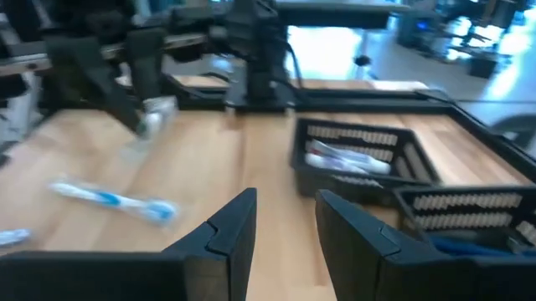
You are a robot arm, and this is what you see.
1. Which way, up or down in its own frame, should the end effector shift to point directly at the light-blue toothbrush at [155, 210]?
Shift down.
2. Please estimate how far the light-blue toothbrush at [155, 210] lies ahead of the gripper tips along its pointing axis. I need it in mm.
151 millimetres ahead.
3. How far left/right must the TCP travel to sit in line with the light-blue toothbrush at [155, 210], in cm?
About 12.8 centimetres to the left, I think.
